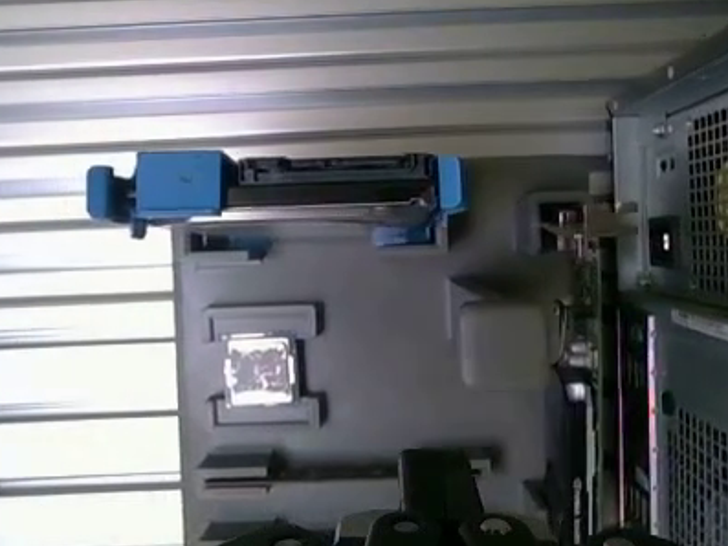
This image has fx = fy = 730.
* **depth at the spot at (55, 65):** 38 cm
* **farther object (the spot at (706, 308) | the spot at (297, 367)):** The spot at (297, 367)
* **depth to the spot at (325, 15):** 38 cm
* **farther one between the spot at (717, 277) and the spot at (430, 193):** The spot at (717, 277)
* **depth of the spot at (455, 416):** 37 cm
